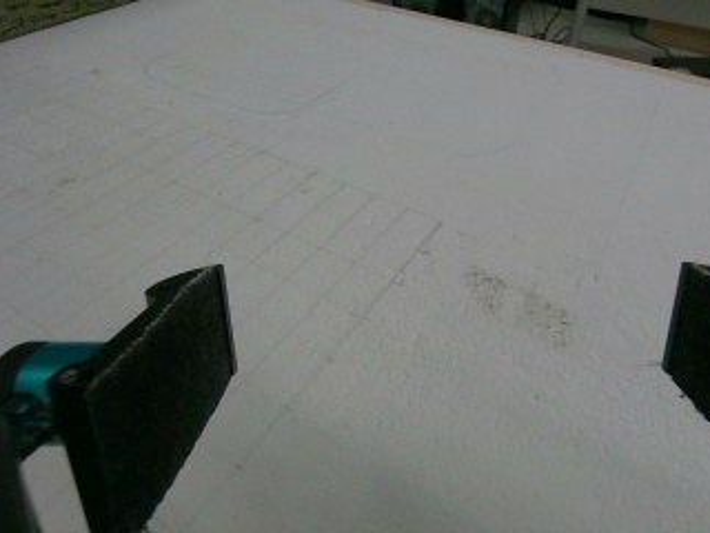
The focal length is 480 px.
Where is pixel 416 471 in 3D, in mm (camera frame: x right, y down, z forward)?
(19, 65, 150)

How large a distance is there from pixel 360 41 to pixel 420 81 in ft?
0.30

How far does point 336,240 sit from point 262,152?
91 mm

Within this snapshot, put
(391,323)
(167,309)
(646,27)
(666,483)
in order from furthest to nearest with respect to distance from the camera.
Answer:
1. (646,27)
2. (391,323)
3. (666,483)
4. (167,309)

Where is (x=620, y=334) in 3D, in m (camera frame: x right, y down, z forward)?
(0.107, 0.027, 0.185)

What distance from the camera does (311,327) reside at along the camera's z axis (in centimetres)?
19.3

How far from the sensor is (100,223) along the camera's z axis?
9.56 inches

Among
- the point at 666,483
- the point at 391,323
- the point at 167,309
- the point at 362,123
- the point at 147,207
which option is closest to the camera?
the point at 167,309

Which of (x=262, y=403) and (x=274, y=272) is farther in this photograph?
(x=274, y=272)

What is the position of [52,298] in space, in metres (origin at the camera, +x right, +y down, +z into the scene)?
(-0.124, 0.013, 0.208)

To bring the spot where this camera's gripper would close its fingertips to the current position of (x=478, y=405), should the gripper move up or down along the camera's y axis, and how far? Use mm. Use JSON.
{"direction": "down", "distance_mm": 42}

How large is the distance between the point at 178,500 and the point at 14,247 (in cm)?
15.3

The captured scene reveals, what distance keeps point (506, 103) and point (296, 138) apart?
149 millimetres

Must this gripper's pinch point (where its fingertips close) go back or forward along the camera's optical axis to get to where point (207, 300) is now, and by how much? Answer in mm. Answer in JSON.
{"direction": "back", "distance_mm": 25}

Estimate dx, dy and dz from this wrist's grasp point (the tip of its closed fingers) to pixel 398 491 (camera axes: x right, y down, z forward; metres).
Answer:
(-0.005, 0.062, 0.035)

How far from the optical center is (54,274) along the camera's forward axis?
218 millimetres

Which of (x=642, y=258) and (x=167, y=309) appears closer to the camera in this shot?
(x=167, y=309)

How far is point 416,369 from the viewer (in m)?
0.18

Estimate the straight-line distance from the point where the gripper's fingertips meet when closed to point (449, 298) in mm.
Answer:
93

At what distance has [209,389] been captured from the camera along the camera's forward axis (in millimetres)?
86

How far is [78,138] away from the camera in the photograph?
300 mm

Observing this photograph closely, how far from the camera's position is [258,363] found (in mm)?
182

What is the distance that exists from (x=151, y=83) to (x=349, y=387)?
0.29 metres

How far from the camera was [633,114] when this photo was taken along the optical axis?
315 mm

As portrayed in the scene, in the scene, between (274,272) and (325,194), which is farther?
(325,194)

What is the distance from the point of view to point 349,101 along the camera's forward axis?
0.33m

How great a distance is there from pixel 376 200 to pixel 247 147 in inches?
3.60
